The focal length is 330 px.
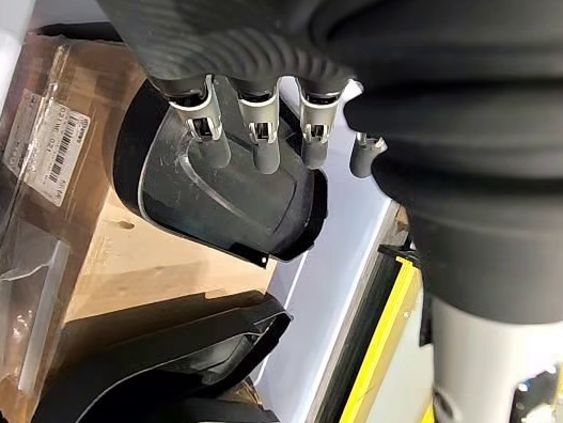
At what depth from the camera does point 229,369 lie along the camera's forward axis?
1.270ft

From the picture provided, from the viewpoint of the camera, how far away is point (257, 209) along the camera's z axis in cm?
37.4

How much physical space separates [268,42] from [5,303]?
320mm

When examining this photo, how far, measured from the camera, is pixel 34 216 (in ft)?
0.932

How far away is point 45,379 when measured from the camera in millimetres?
255

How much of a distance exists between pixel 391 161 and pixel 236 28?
1.79 inches

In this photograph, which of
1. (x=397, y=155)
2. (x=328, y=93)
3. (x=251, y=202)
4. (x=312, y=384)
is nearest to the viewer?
(x=397, y=155)

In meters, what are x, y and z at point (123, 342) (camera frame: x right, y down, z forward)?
(-0.136, 0.113, 0.282)

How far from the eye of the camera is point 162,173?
26.7 cm

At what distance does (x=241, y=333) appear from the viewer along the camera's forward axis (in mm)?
354

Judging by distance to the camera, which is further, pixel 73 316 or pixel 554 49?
pixel 73 316

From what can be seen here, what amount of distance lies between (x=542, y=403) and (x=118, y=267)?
0.281 m

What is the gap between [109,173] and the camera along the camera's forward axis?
0.823 feet

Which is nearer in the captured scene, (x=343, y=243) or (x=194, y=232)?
(x=194, y=232)

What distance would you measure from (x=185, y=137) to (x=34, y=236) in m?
0.151

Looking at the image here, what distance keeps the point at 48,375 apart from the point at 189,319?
0.422 feet

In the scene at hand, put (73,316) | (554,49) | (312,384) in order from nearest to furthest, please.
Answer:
(554,49) < (73,316) < (312,384)

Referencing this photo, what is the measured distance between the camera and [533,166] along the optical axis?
0.046 metres

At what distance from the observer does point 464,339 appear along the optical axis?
0.061 m

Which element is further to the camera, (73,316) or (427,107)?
(73,316)

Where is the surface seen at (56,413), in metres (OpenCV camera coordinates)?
(-0.165, 0.149, 0.237)

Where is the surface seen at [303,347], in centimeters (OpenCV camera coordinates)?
(3.1, 19.1, 45.5)

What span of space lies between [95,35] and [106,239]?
185 millimetres
